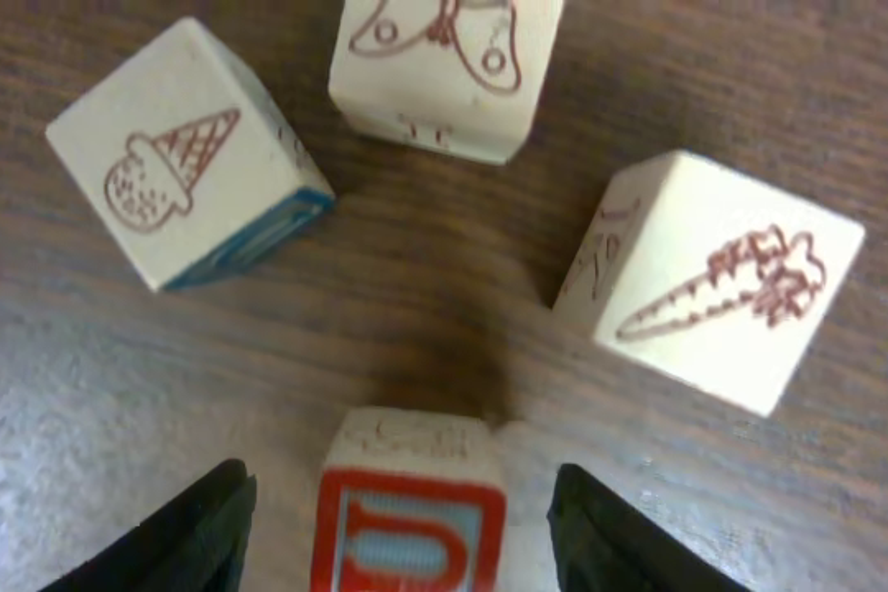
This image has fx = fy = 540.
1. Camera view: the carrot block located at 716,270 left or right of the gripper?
Right.
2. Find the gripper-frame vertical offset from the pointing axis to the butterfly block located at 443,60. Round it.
The gripper should go 7 centimeters up.
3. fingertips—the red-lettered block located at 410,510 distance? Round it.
1 centimeter.
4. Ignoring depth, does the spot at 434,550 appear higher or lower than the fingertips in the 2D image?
The spot at 434,550 is lower in the 2D image.
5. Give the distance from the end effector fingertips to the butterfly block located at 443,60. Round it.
7 centimeters.
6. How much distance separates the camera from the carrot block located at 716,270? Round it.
8 centimeters.
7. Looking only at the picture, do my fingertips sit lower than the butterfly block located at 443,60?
Yes.
